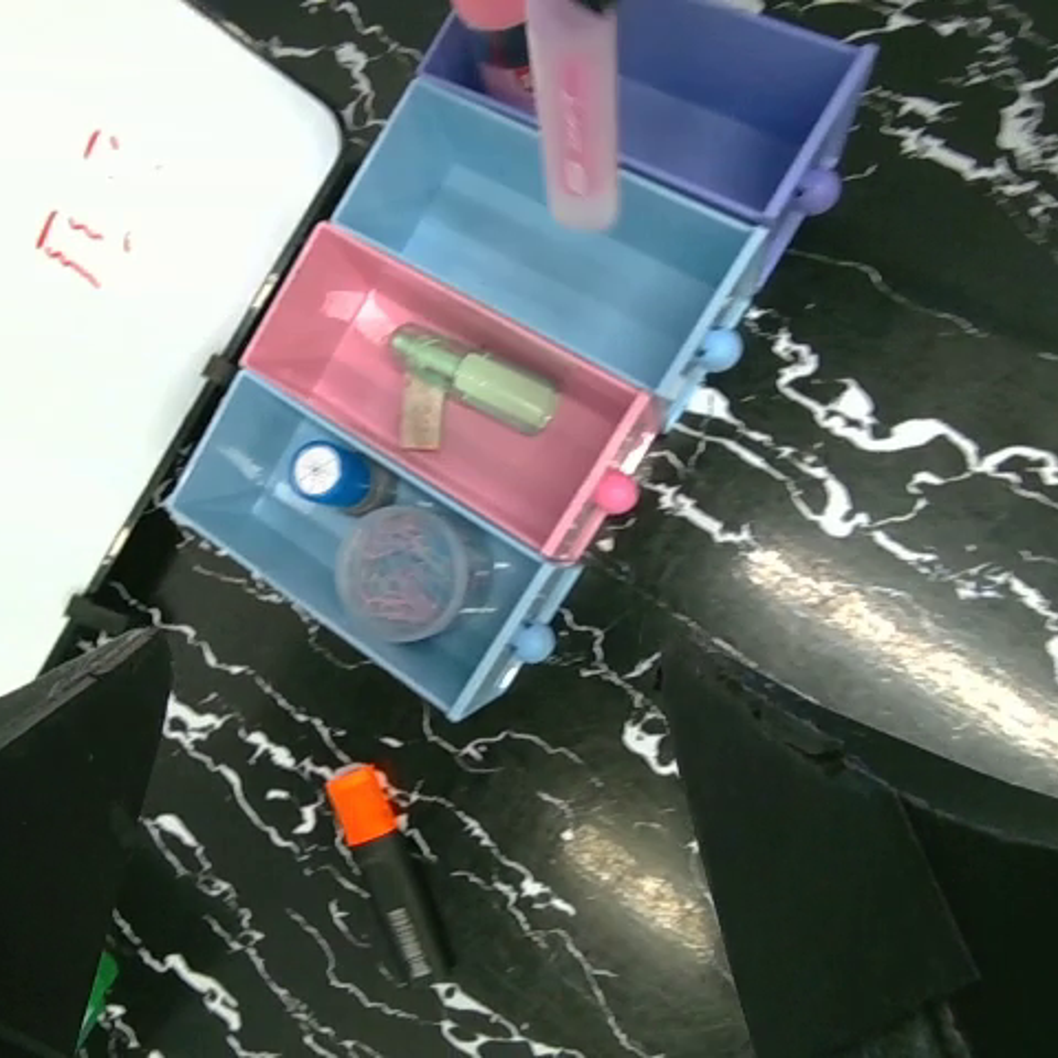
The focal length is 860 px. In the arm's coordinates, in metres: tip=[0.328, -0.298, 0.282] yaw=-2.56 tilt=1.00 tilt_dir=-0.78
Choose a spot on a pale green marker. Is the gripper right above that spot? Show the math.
Pale green marker: at (519, 397)
Going straight down, the gripper lands at: (589, 638)
Error right in the picture ≈ -0.029 m
Error up in the picture ≈ 0.110 m
Picture right, in the arm's axes = (cos(yaw), sin(yaw)) = (cos(-2.56), sin(-2.56)) = (-0.836, -0.549)
Picture up, in the arm's axes = (-sin(yaw), cos(yaw)) = (0.549, -0.836)
Move = error right · picture right + error up · picture up = -0.029 · (-0.836, -0.549) + 0.110 · (0.549, -0.836) = (0.085, -0.076) m
New position = tip + move = (0.328, -0.298) + (0.085, -0.076) = (0.413, -0.374) m
Distance to move = √(0.085² + (-0.076)²) = 0.114 m
Lined up (within 0.02 m)? 0.114 ≥ 0.02, so no
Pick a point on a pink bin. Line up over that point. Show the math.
Pink bin: at (543, 486)
Going straight down, the gripper lands at: (589, 638)
Error right in the picture ≈ -0.021 m
Error up in the picture ≈ 0.071 m
Picture right, in the arm's axes = (cos(yaw), sin(yaw)) = (cos(-2.56), sin(-2.56)) = (-0.836, -0.549)
Picture up, in the arm's axes = (-sin(yaw), cos(yaw)) = (0.549, -0.836)
Move = error right · picture right + error up · picture up = -0.021 · (-0.836, -0.549) + 0.071 · (0.549, -0.836) = (0.057, -0.048) m
New position = tip + move = (0.328, -0.298) + (0.057, -0.048) = (0.385, -0.346) m
Distance to move = √(0.057² + (-0.048)²) = 0.075 m
Lined up already (within 0.02 m)? 0.075 ≥ 0.02, so no
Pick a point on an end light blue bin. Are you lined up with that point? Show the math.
End light blue bin: at (234, 497)
Going straight down, the gripper lands at: (589, 638)
Error right in the picture ≈ -0.174 m
Error up in the picture ≈ 0.068 m
Picture right, in the arm's axes = (cos(yaw), sin(yaw)) = (cos(-2.56), sin(-2.56)) = (-0.836, -0.549)
Picture up, in the arm's axes = (-sin(yaw), cos(yaw)) = (0.549, -0.836)
Move = error right · picture right + error up · picture up = -0.174 · (-0.836, -0.549) + 0.068 · (0.549, -0.836) = (0.183, 0.039) m
New position = tip + move = (0.328, -0.298) + (0.183, 0.039) = (0.511, -0.259) m
Distance to move = √(0.183² + 0.039²) = 0.187 m
Lined up (within 0.02 m)? 0.187 ≥ 0.02, so no
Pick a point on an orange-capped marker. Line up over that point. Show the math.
Orange-capped marker: at (358, 794)
Going straight down, the gripper lands at: (589, 638)
Error right in the picture ≈ -0.109 m
Error up in the picture ≈ -0.077 m
Picture right, in the arm's axes = (cos(yaw), sin(yaw)) = (cos(-2.56), sin(-2.56)) = (-0.836, -0.549)
Picture up, in the arm's axes = (-sin(yaw), cos(yaw)) = (0.549, -0.836)
Move = error right · picture right + error up · picture up = -0.109 · (-0.836, -0.549) + (-0.077) · (0.549, -0.836) = (0.049, 0.124) m
New position = tip + move = (0.328, -0.298) + (0.049, 0.124) = (0.377, -0.174) m
Distance to move = √(0.049² + 0.124²) = 0.133 m
Lined up already (within 0.02 m)? 0.133 ≥ 0.02, so no
